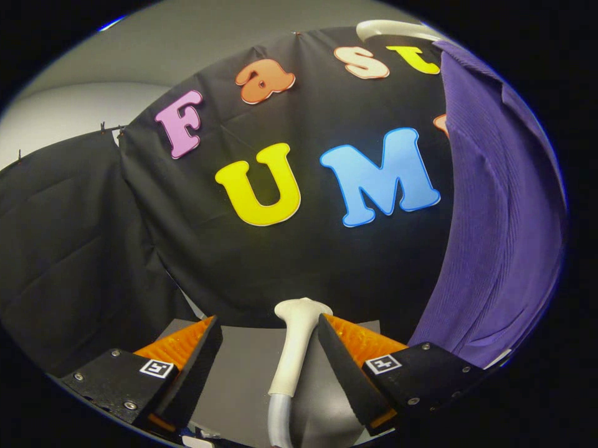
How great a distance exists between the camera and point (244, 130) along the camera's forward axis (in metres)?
0.665

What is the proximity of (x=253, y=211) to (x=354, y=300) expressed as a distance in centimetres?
53.5

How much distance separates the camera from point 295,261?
73.8cm

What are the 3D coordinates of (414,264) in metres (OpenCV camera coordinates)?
(0.408, 0.154, 0.618)

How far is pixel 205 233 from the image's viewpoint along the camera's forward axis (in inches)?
31.14

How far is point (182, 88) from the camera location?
0.607 m

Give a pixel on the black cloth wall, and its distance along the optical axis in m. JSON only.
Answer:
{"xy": [267, 261], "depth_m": 0.766}

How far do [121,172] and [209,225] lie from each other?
0.611 meters

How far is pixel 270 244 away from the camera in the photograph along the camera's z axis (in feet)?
2.479

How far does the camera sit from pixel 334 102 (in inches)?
22.73

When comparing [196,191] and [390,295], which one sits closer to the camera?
[390,295]

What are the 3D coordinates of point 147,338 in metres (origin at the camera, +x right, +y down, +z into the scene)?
(-0.686, 0.625, 0.613)

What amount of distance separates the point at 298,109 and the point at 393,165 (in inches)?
15.19

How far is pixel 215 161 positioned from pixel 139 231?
0.533m

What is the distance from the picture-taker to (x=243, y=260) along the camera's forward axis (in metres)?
0.783

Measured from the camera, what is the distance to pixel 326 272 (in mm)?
705

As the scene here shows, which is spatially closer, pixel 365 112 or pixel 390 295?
pixel 365 112
